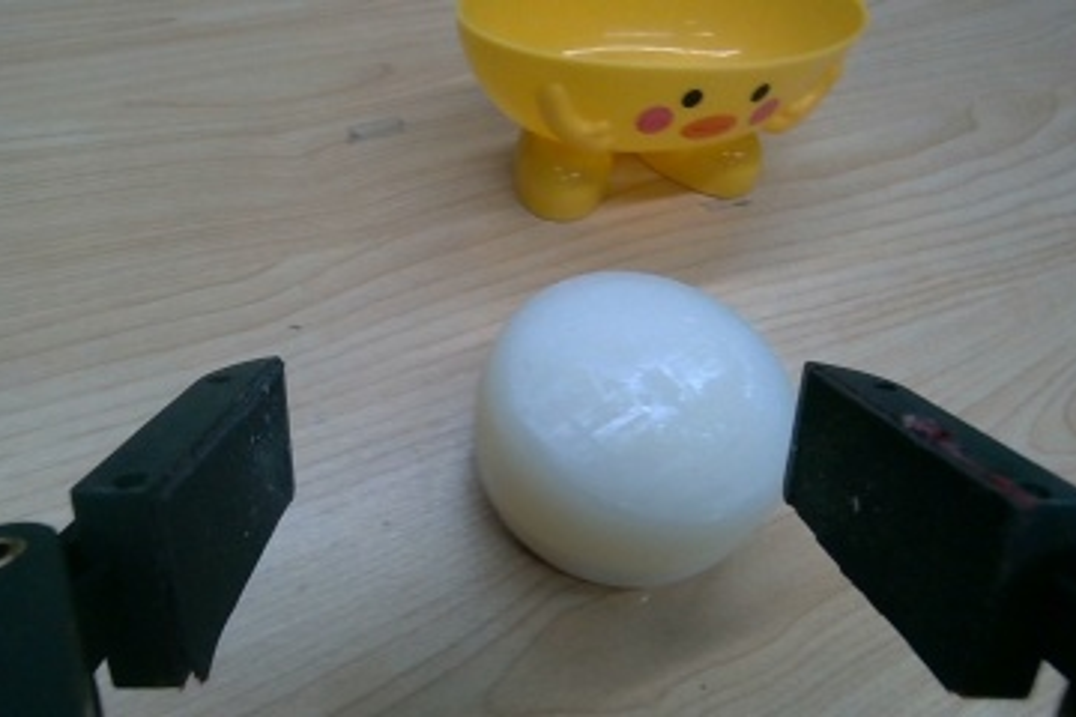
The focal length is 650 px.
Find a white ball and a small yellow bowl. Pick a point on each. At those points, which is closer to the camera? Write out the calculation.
White ball: at (635, 416), depth ≈ 11.8 cm
Small yellow bowl: at (650, 79), depth ≈ 16.4 cm
Compare the depths: 11.8 < 16.4
Answer: white ball
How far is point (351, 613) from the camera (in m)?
0.13
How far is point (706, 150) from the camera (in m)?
0.21
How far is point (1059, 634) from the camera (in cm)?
6.0
